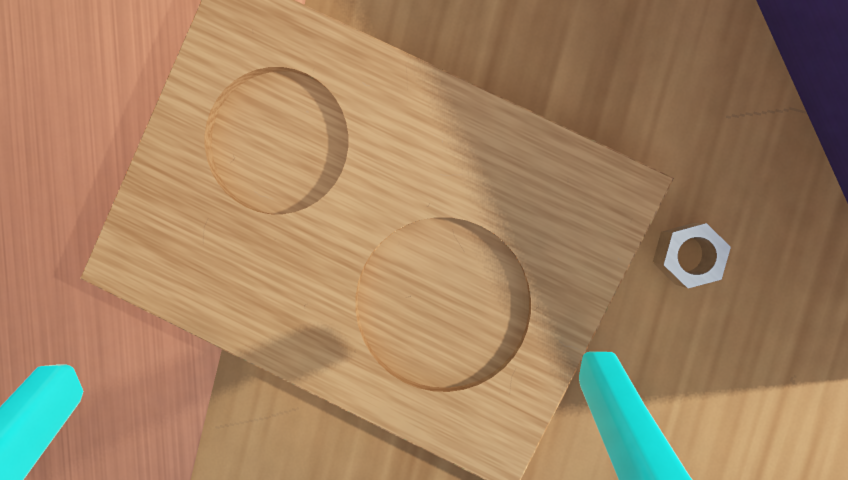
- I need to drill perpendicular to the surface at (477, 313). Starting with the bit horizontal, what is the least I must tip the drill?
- roughly 90 degrees
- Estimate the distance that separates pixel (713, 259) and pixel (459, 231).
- roughly 7 centimeters
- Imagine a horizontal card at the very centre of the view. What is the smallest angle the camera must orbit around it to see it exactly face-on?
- roughly 4 degrees
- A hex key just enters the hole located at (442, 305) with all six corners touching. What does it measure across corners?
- roughly 5 centimeters
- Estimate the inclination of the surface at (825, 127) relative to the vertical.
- roughly 0 degrees
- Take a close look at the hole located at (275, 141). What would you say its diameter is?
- roughly 4 centimeters
